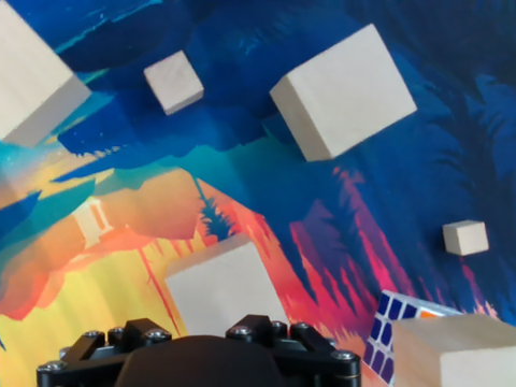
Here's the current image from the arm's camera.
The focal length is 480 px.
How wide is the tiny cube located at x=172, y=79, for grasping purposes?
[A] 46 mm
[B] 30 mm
B
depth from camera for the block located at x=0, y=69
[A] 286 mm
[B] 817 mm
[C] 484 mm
A
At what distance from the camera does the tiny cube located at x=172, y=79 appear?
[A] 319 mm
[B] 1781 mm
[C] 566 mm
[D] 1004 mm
A
